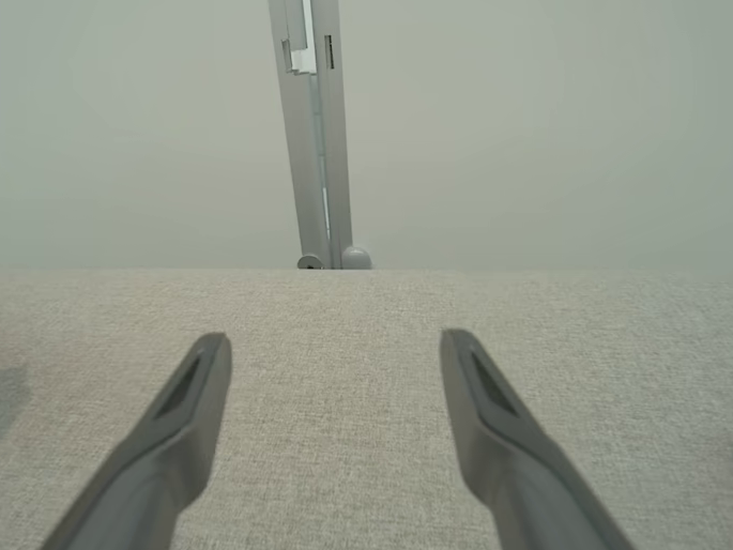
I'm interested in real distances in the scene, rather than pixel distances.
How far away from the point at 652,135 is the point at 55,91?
726mm

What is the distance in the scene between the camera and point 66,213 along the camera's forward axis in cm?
73.9

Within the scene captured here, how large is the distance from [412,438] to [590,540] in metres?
0.170

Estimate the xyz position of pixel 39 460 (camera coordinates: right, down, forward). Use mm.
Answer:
(-149, 85, 221)

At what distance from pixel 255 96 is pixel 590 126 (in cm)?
38.7

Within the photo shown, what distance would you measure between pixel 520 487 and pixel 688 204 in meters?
0.687

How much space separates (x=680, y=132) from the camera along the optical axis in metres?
0.615

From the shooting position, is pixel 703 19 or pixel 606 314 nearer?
pixel 606 314

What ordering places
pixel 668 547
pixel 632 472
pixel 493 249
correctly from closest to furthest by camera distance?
pixel 668 547, pixel 632 472, pixel 493 249

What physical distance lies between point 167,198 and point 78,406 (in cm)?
50.7

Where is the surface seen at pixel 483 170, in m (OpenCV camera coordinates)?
(0.139, -0.125, 0.661)

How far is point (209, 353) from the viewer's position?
0.314 feet

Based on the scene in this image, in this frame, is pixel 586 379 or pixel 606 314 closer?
pixel 586 379

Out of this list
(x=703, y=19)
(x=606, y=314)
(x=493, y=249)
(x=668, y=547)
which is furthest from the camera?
(x=493, y=249)

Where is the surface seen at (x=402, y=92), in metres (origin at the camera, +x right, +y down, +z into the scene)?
(0.040, -0.210, 0.628)

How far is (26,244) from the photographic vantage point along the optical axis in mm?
773

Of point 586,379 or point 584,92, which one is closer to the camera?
point 586,379

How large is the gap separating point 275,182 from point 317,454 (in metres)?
0.514

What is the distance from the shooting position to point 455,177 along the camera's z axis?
26.33 inches

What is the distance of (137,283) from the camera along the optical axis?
0.391m

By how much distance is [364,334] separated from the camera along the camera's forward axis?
30.7 cm

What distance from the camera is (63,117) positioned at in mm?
672

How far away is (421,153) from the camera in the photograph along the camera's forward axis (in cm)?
66.0
